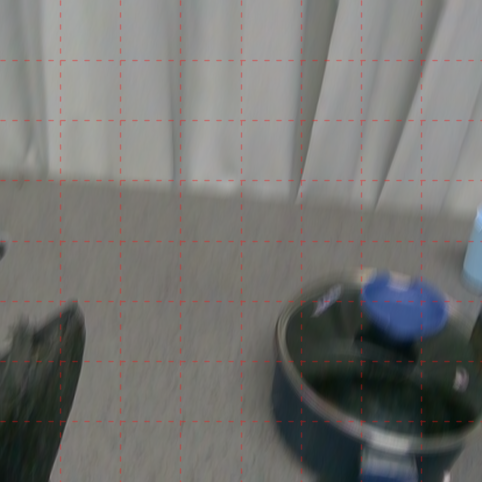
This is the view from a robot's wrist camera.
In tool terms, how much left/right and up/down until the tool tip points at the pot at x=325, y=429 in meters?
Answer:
0.054 m right and 0.204 m down
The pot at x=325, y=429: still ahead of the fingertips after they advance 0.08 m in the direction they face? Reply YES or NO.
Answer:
YES
